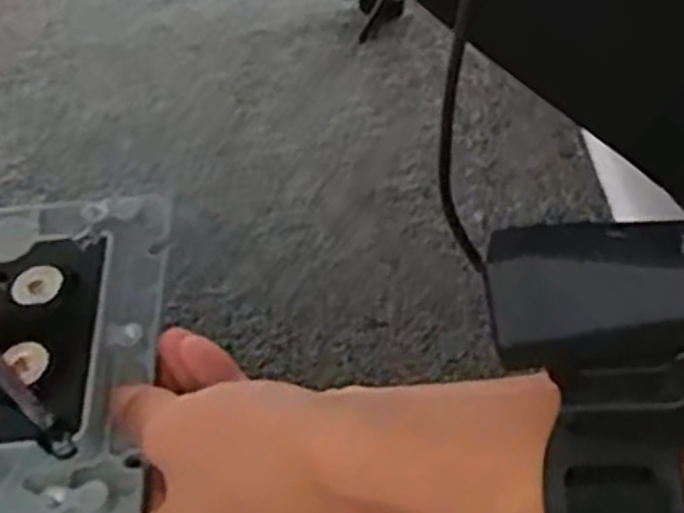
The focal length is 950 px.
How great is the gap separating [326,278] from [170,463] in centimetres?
15.7

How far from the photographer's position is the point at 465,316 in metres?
0.425

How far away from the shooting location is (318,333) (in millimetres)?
435

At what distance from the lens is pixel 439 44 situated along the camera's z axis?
1.755ft

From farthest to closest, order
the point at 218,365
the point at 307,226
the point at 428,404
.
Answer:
1. the point at 307,226
2. the point at 218,365
3. the point at 428,404

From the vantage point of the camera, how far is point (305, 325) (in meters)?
0.439

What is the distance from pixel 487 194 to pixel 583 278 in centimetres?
23.9

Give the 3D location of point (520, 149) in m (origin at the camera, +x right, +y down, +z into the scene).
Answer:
(0.091, -0.055, 0.480)

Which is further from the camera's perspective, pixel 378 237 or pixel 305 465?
pixel 378 237

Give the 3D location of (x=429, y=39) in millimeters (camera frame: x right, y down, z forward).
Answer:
(50, -123, 537)

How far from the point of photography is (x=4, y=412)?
36.1 centimetres

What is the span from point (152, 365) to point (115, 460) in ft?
0.125

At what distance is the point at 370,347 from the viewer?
426mm

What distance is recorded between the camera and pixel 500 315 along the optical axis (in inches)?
9.29

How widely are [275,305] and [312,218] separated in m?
0.051

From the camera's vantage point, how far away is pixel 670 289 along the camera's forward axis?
22.2 centimetres

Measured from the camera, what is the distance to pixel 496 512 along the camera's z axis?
0.795 feet

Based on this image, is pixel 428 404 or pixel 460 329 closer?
pixel 428 404

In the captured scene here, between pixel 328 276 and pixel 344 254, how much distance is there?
14 millimetres

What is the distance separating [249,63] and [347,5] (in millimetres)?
71

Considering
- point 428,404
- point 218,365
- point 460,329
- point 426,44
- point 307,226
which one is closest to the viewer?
point 428,404

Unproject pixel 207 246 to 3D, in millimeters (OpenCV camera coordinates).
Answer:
(-63, -5, 471)

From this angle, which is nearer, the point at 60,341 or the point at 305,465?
the point at 305,465
